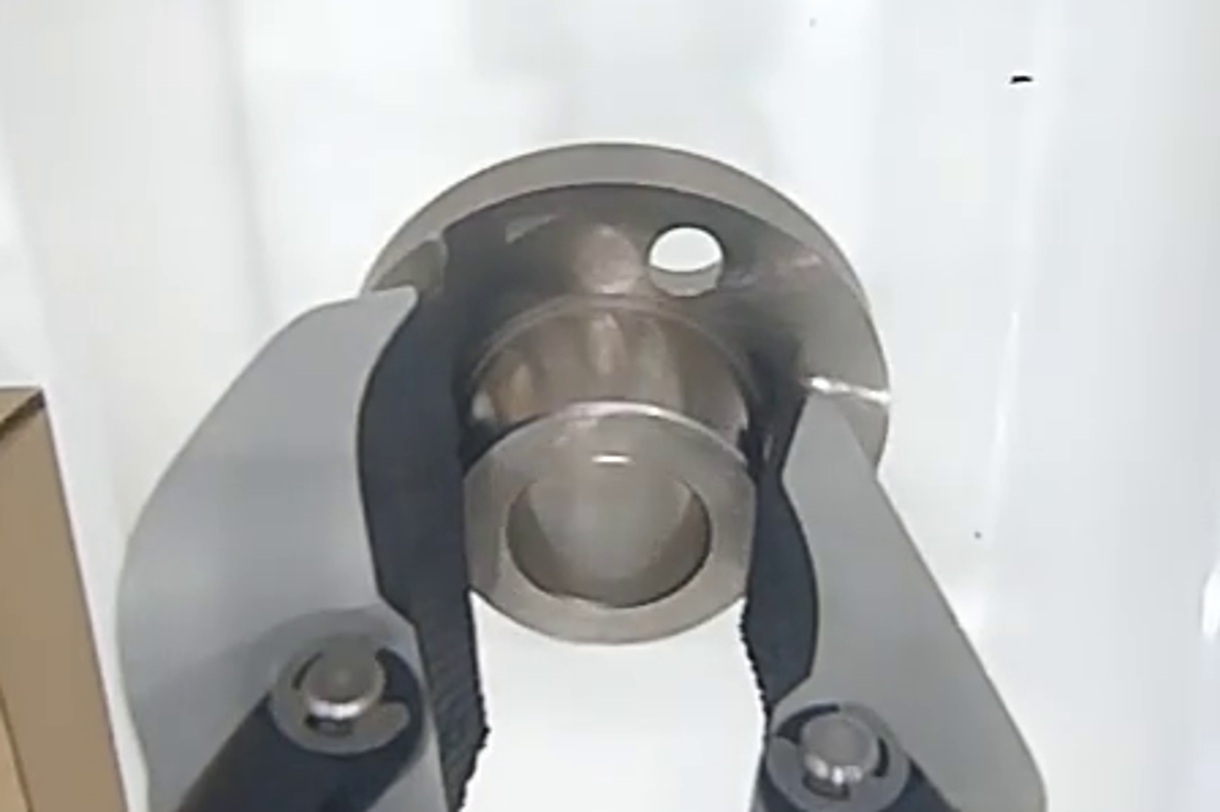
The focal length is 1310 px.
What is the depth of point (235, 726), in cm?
8.8
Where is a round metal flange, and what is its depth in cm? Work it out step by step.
Position in the image: (629, 302)
Endpoints: (462, 441), (865, 303)
Apparent span = sqrt((865 - 462)^2 + (441 - 303)^2) = 426 px
Real span ≈ 4.4 cm
Distance = focal length * real span / apparent span = 1310 * 4.4 / 426 = 13.5 cm
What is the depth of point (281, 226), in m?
0.296
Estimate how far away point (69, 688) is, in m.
0.311
